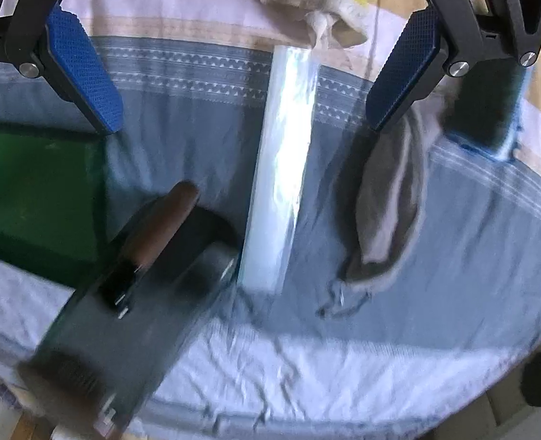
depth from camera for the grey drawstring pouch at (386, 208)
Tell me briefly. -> From the viewpoint of this photo, the grey drawstring pouch at (386, 208) is 35 cm away.
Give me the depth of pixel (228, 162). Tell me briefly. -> From where the picture was taken, pixel (228, 162) is about 38 cm away.
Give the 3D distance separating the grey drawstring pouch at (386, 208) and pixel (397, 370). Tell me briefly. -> Going straight from the grey drawstring pouch at (386, 208) to pixel (397, 370) covers 50 cm.
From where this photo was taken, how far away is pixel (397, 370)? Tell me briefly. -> From the lens, pixel (397, 370) is about 62 cm away.
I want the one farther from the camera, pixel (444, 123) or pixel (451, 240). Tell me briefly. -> Of pixel (444, 123) and pixel (451, 240), the camera is farther from pixel (451, 240).
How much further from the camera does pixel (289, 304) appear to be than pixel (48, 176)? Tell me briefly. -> Depth-wise, pixel (289, 304) exceeds pixel (48, 176) by 12 cm.
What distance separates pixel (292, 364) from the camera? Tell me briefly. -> In camera coordinates, pixel (292, 364) has a depth of 61 cm.
